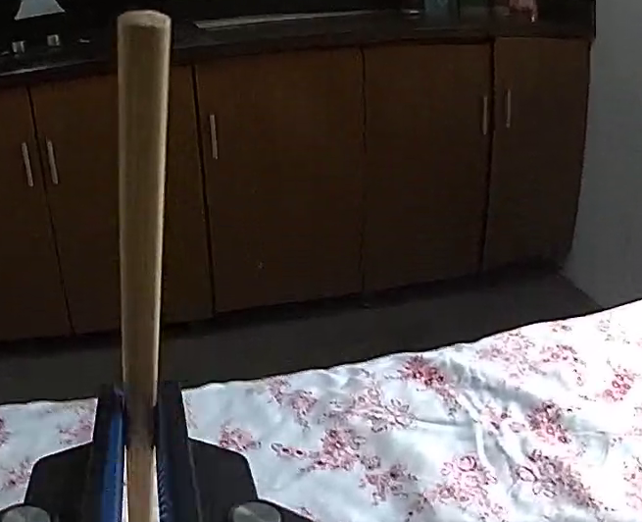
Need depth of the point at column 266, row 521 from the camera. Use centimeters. That's 7.9 cm.
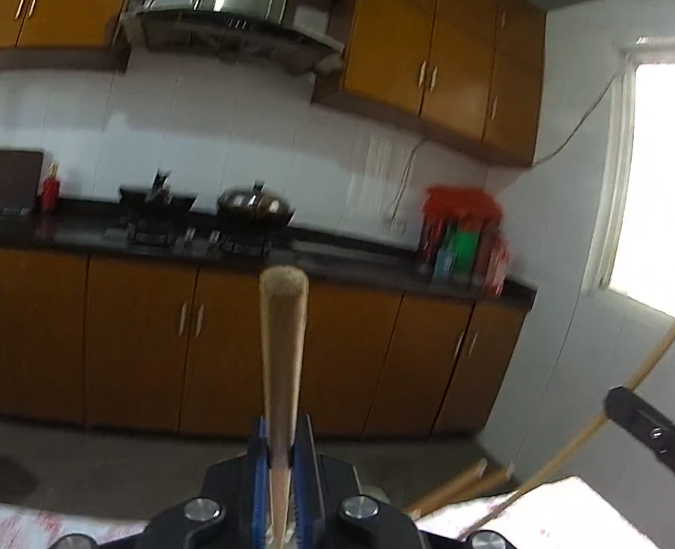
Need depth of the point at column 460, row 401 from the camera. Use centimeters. That's 191.3 cm.
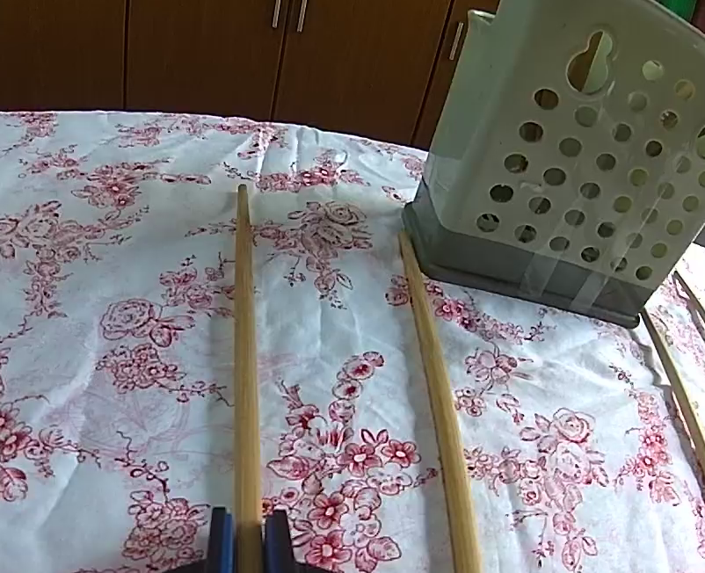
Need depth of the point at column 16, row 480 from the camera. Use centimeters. That's 11.0 cm.
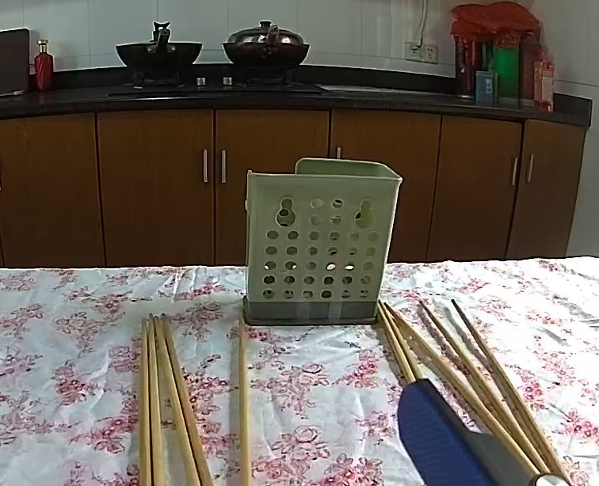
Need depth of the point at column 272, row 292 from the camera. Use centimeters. That's 44.2 cm.
